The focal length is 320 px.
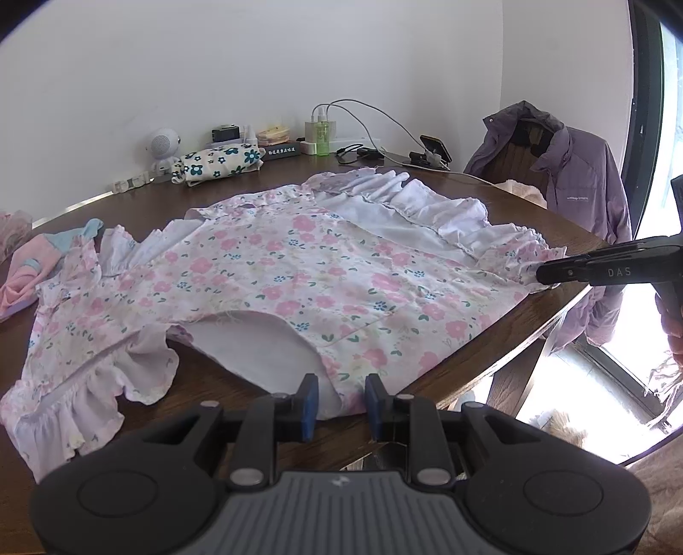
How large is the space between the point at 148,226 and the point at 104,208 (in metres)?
0.26

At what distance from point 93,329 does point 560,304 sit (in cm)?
39.4

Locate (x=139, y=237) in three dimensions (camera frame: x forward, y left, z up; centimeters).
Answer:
(35.1, 26.7, 9.3)

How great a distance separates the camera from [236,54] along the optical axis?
1.874ft

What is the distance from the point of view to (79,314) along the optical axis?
0.21m

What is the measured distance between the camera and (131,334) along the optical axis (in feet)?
0.62

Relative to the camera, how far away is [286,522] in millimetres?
47

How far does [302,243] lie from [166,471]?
26.5 cm

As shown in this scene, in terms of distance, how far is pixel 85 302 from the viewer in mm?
227

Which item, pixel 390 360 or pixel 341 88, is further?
pixel 341 88

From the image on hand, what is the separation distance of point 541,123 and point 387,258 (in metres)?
0.86

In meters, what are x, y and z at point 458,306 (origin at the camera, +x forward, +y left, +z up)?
(0.222, -0.085, 0.001)

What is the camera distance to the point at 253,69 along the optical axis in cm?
61.9

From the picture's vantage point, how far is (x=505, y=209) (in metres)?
0.43

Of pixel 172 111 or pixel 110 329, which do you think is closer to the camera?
pixel 110 329

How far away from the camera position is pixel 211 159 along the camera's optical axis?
20.64 inches

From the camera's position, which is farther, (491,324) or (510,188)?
(510,188)

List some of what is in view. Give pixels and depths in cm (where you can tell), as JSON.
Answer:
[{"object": "purple jacket", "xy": [572, 188], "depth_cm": 64.8}, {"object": "brown table", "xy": [222, 397]}, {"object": "floral pouch", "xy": [218, 165], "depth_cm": 52.6}, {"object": "pink floral dress", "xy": [299, 273], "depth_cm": 26.0}, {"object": "pink-blue garment", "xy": [34, 265]}]
